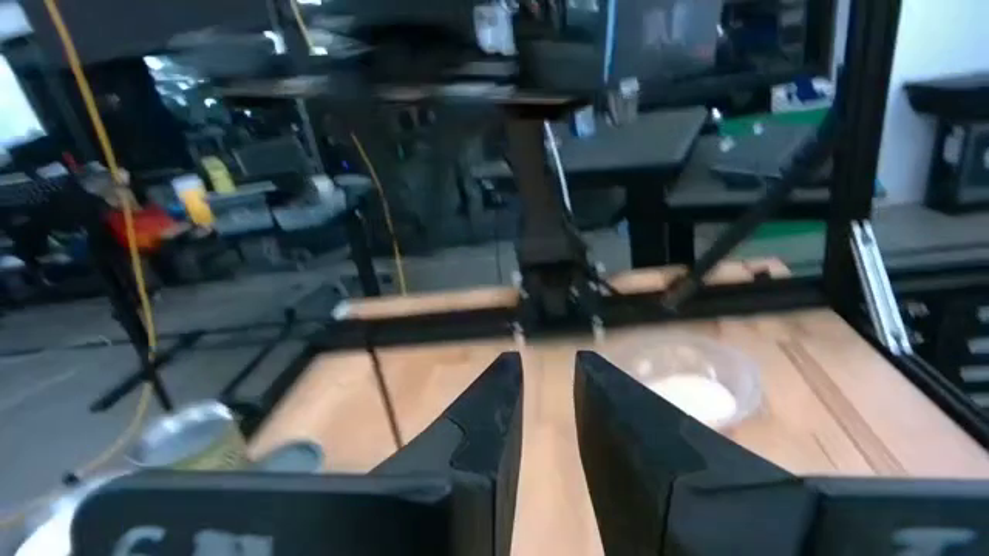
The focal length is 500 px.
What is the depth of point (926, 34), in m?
2.502
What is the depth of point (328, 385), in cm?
66.9
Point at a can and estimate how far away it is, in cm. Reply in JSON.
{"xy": [193, 440], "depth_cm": 35.9}
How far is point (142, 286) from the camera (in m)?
2.157
